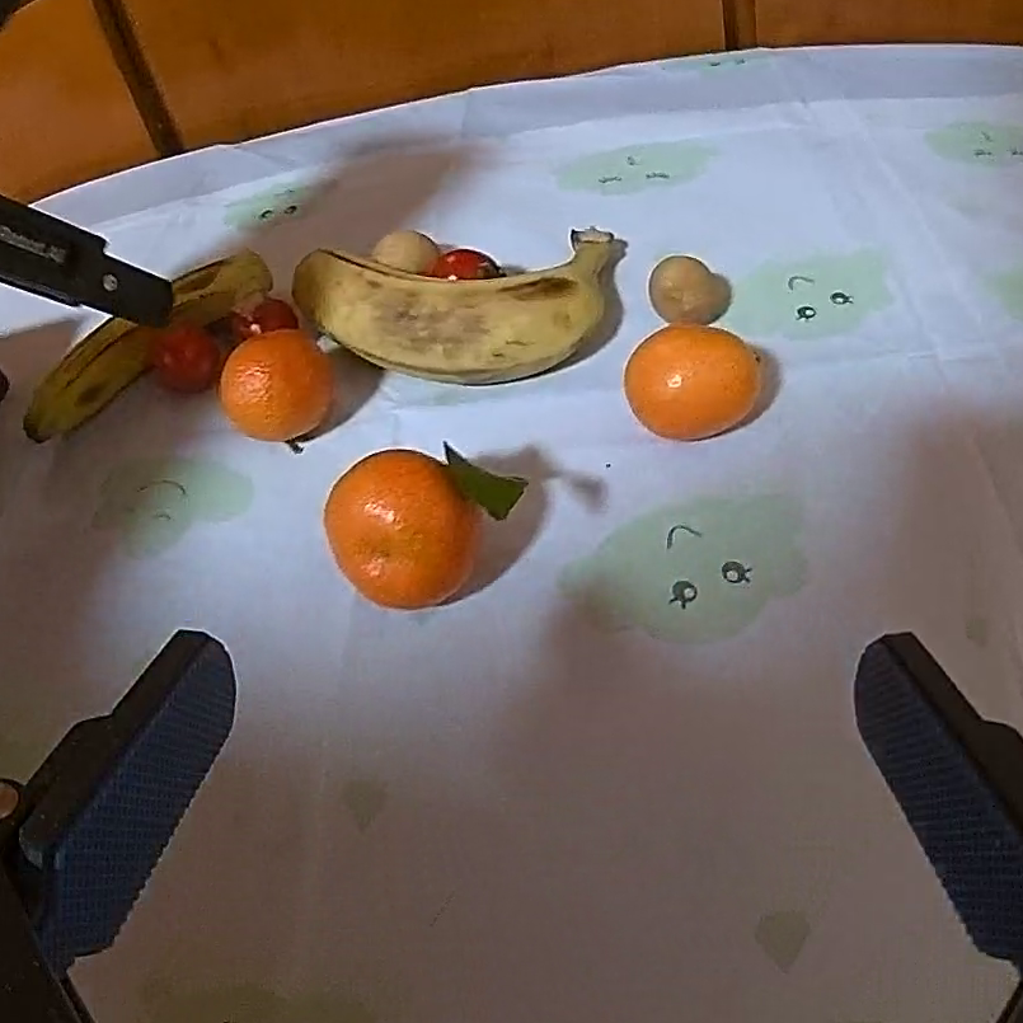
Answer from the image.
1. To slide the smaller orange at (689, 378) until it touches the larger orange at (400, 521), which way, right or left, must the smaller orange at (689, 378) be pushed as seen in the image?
Left.
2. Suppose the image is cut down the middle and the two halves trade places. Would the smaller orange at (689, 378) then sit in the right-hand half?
No.
